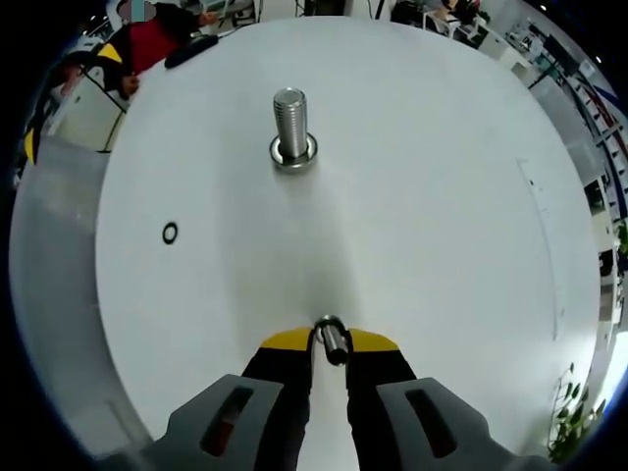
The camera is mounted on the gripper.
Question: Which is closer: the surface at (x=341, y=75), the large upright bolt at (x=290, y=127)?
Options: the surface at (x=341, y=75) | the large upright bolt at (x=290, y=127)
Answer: the large upright bolt at (x=290, y=127)

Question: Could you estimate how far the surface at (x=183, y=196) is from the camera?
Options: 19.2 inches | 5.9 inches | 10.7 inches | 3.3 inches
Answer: 5.9 inches

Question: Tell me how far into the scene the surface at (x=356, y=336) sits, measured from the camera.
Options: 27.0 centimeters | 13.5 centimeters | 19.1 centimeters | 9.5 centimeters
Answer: 9.5 centimeters

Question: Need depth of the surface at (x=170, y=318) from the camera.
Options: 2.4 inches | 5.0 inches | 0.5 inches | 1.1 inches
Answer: 5.0 inches

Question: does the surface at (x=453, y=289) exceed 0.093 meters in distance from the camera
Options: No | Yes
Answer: Yes

